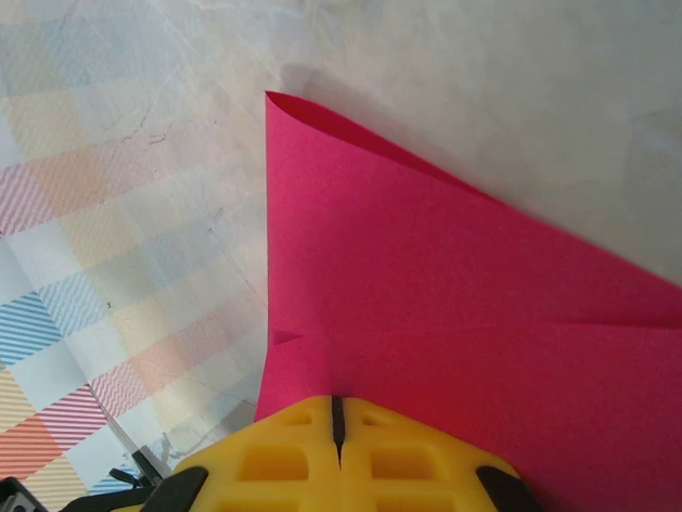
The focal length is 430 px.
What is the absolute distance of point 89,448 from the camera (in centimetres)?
68.9

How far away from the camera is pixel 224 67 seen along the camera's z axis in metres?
0.071

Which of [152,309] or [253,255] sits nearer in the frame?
[253,255]

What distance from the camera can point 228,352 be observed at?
132 millimetres

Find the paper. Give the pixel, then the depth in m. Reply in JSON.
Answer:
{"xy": [461, 324], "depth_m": 0.060}

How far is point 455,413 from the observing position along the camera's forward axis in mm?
67

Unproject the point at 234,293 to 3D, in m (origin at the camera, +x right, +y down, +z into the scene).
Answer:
(-0.027, 0.010, 0.109)

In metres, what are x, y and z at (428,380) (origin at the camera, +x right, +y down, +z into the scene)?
(0.014, 0.020, 0.069)

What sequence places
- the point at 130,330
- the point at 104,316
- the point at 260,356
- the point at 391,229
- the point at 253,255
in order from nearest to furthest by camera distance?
the point at 391,229, the point at 253,255, the point at 260,356, the point at 130,330, the point at 104,316

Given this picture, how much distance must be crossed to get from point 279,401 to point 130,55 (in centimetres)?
8.8

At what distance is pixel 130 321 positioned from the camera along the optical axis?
217 mm

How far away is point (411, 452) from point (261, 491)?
26mm

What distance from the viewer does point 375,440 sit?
71mm

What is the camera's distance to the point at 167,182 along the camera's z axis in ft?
0.353

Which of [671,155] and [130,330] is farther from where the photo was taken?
[130,330]

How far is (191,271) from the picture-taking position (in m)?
0.124

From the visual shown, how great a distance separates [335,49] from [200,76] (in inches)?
1.37
